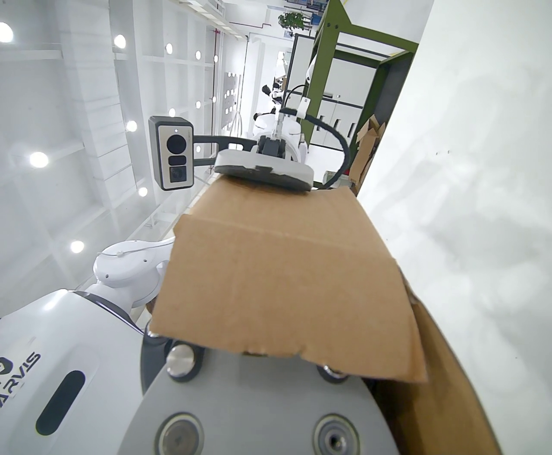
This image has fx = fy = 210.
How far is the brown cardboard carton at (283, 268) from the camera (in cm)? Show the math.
Real size ≈ 7.5 cm
Edges: (173, 248), (406, 291)
Size in pixels = sqrt((406 - 173)^2 + (291 - 248)^2) = 237 px
Depth = focal length * real size / size in pixels = 210 * 7.5 / 237 = 6.6 cm
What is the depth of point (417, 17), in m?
1.26
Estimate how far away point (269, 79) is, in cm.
553.4
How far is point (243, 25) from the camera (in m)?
5.12
